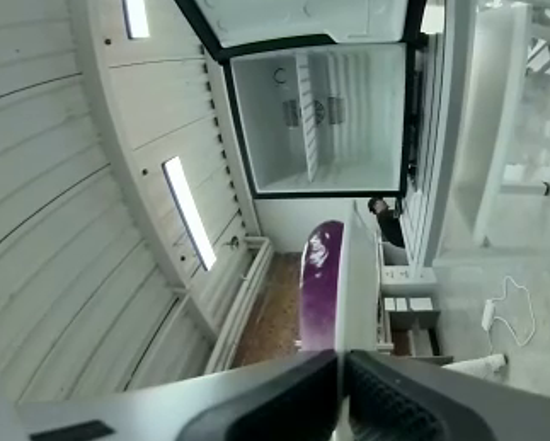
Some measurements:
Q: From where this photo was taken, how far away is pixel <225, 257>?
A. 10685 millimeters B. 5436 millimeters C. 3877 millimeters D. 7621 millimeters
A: C
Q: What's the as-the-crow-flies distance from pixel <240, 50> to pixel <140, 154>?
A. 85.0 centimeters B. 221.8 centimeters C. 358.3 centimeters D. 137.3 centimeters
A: B
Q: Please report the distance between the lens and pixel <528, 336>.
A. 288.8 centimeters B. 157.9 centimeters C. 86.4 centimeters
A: C
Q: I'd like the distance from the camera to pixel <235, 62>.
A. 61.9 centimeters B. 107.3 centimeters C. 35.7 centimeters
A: A
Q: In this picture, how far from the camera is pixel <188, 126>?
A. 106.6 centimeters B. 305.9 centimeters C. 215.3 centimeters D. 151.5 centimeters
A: B
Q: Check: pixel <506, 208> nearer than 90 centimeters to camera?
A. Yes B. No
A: B
